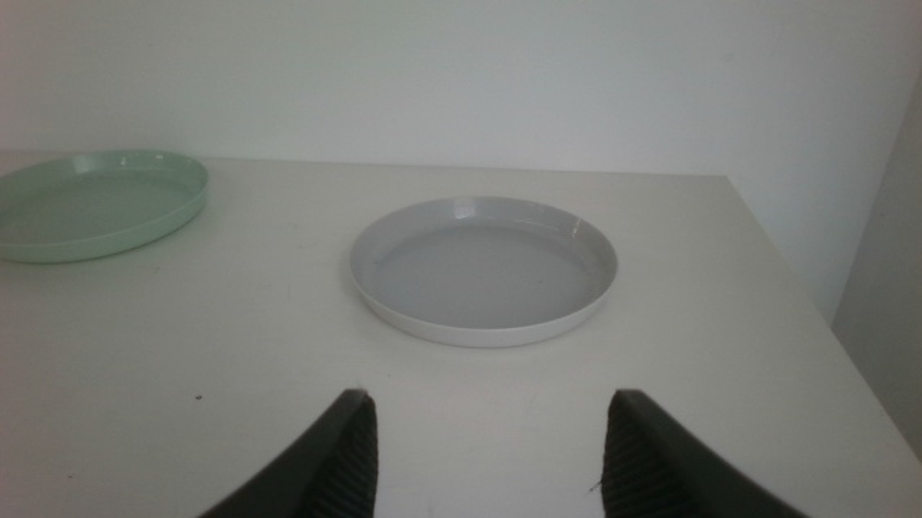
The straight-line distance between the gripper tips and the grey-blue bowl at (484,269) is 352 millimeters.
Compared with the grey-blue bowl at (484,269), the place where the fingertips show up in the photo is lower.
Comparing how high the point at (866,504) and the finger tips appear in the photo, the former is lower.
